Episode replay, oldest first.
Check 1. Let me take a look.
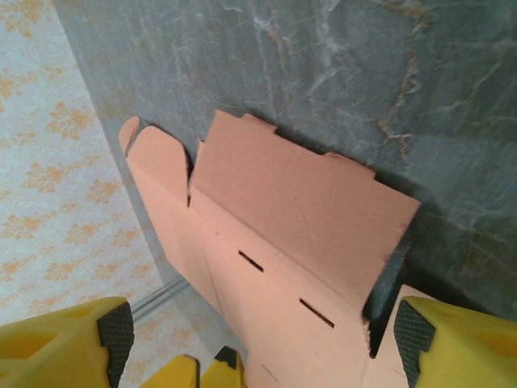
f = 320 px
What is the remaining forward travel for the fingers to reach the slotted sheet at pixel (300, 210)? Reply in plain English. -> 0.037 metres along the approach axis.
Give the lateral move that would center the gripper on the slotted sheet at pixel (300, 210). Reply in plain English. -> Around 0.014 metres right.
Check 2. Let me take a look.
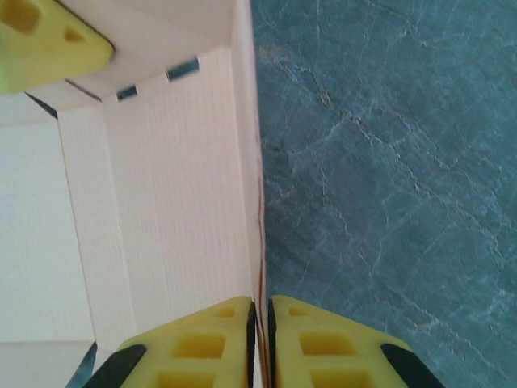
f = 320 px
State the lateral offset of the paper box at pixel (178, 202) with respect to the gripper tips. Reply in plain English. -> Best guess: 0.042 metres left.
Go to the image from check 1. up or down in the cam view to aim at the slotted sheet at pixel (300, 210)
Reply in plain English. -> Move the hand up.
